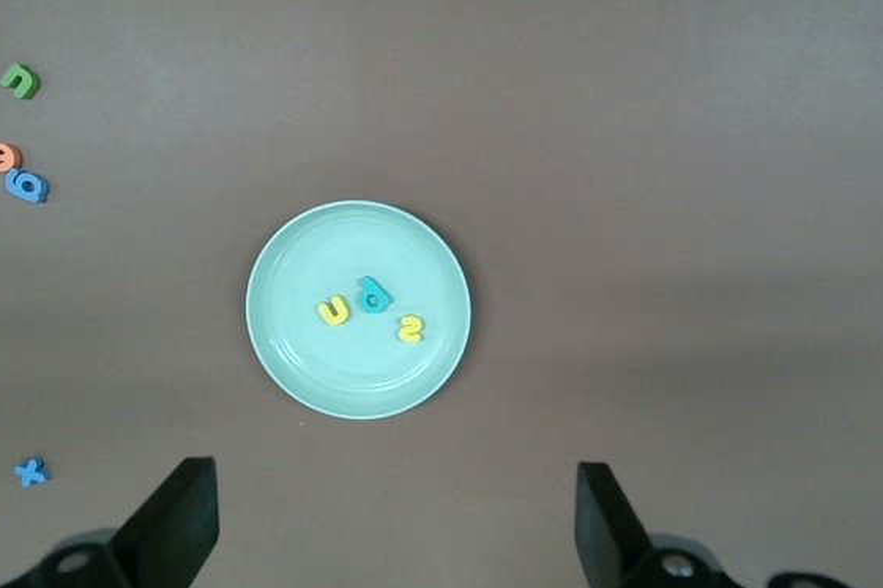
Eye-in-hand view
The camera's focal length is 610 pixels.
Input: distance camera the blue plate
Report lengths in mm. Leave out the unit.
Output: 567
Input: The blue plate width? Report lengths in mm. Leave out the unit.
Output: 199
